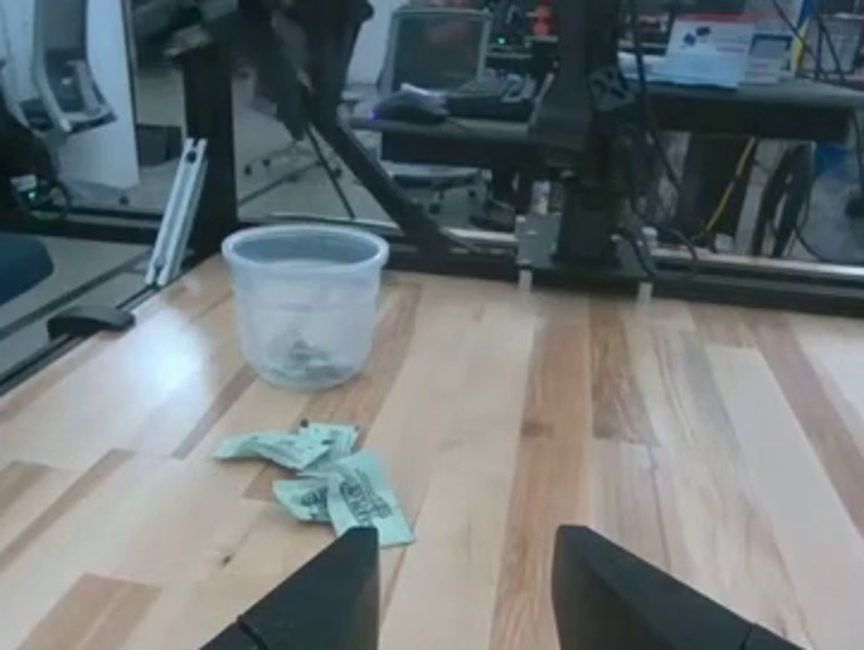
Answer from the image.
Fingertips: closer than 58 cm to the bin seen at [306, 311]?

yes

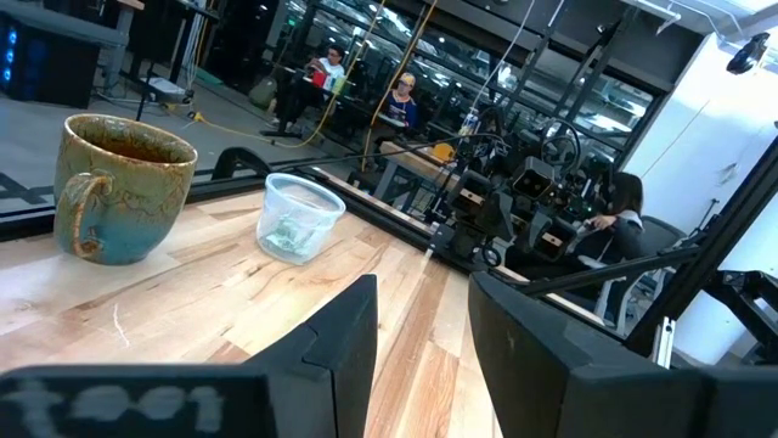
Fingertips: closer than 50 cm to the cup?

yes

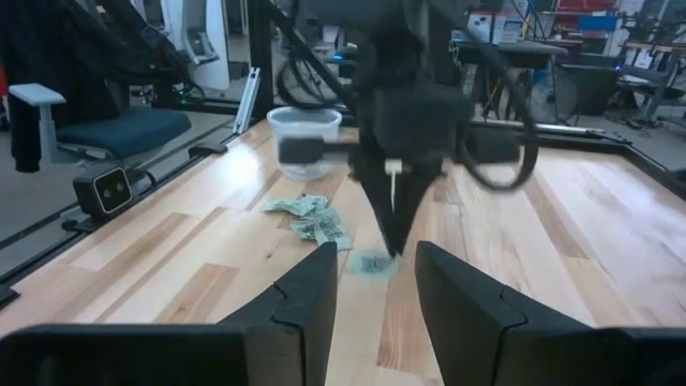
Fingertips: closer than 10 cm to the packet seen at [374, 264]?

no

